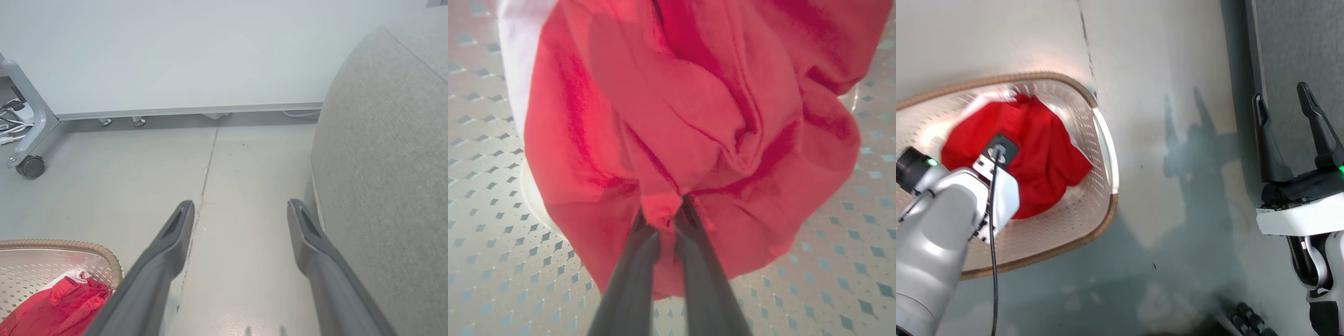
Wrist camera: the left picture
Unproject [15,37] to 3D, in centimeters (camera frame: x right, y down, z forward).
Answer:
(-46.4, -29.1, 51.2)

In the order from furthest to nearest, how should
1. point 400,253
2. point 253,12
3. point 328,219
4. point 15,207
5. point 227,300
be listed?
point 15,207, point 253,12, point 227,300, point 328,219, point 400,253

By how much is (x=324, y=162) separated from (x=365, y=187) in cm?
11.3

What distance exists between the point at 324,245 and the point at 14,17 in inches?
28.05

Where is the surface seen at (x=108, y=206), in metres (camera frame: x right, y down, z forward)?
(-0.256, 0.085, 0.521)

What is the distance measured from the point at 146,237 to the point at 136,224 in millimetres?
43

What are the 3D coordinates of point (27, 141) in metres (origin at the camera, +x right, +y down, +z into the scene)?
(-0.507, -0.068, 0.606)

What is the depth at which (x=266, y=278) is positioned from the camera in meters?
0.371

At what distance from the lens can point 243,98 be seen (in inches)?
23.75

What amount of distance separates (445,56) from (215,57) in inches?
17.67

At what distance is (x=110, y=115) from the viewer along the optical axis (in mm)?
664

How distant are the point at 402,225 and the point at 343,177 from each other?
0.095 m

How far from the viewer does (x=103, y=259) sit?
10.91 inches

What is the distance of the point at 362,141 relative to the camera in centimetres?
20.0

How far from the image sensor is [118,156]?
25.10 inches

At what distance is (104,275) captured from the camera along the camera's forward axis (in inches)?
11.83

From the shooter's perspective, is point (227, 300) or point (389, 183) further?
point (227, 300)

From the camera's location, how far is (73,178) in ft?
1.967

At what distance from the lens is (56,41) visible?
1.692 feet

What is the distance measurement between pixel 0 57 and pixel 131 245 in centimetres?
55.4

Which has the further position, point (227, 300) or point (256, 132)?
point (256, 132)

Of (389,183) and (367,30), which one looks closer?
(389,183)

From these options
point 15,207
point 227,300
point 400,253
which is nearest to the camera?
point 400,253
